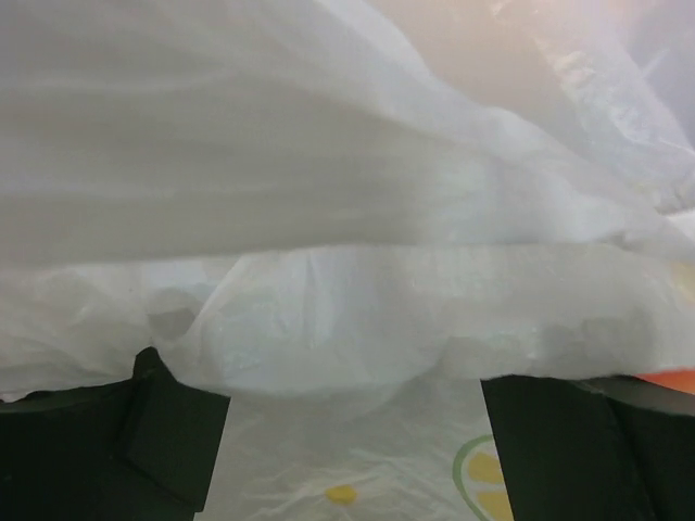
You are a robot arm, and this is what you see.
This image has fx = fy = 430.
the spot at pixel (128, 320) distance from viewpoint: 18.8 centimetres
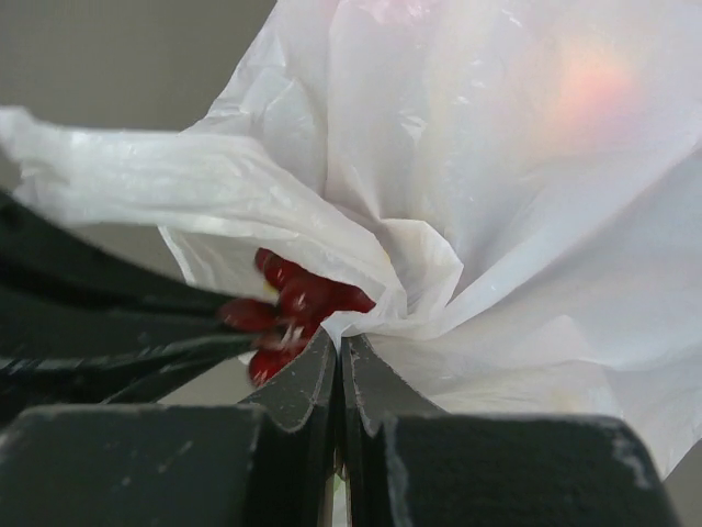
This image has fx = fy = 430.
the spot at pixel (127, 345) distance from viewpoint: 14.6 centimetres
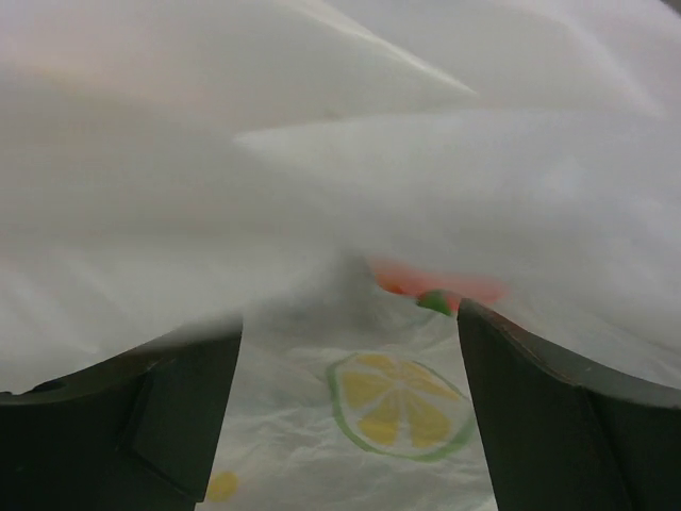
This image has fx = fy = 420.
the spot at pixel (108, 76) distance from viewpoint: 19.2 centimetres
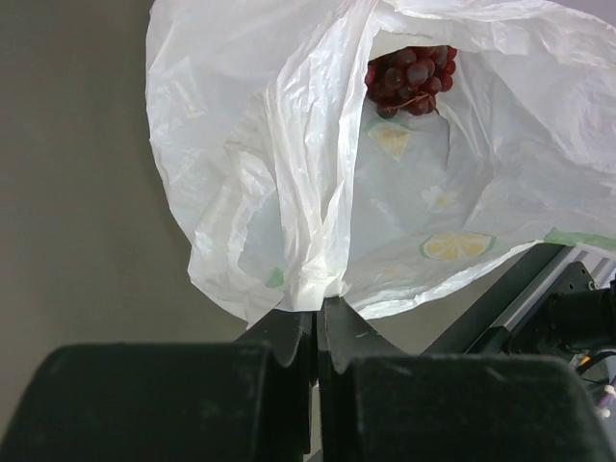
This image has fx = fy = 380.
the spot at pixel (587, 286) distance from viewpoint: 47.6 centimetres
